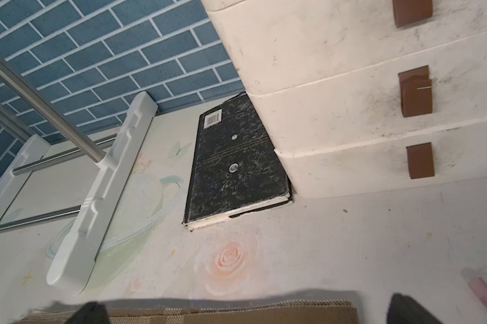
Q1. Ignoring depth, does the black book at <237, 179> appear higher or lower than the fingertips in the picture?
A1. Higher.

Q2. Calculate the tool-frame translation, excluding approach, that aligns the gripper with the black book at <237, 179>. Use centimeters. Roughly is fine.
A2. Left 1 cm and down 13 cm.

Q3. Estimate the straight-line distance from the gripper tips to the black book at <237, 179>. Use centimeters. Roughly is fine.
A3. Roughly 31 cm.

